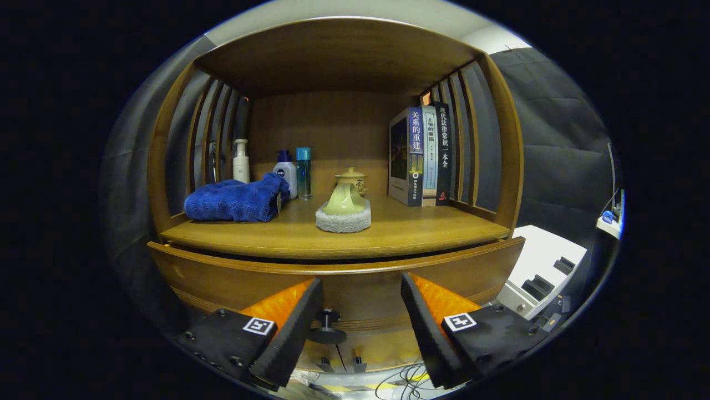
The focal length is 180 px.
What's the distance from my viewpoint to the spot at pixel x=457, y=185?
The camera is 33.1 cm from the spot at pixel x=457, y=185.

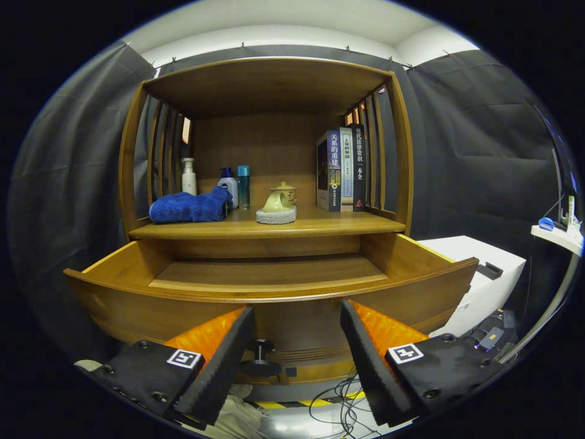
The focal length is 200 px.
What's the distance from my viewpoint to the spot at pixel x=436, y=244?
The camera is 57.4 cm from the spot at pixel x=436, y=244.

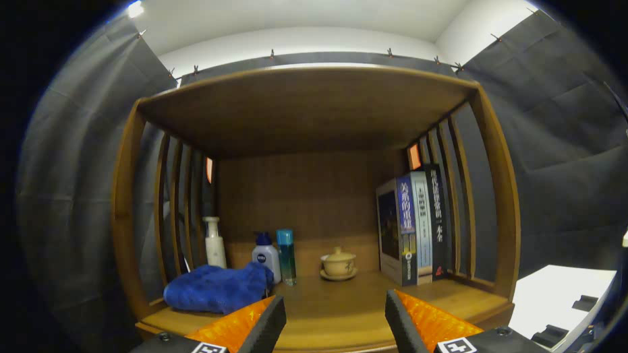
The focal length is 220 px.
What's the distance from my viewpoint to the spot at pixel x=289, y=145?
The camera is 52.5 cm from the spot at pixel x=289, y=145.

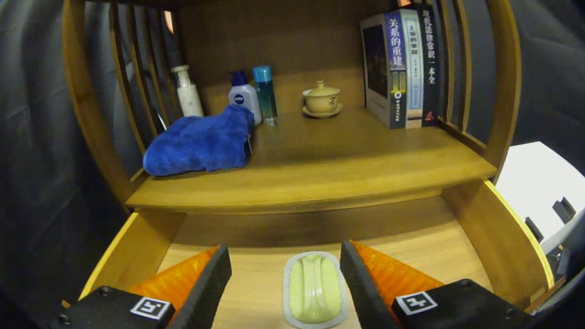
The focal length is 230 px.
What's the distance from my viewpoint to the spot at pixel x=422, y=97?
The camera is 35.0 cm from the spot at pixel x=422, y=97.

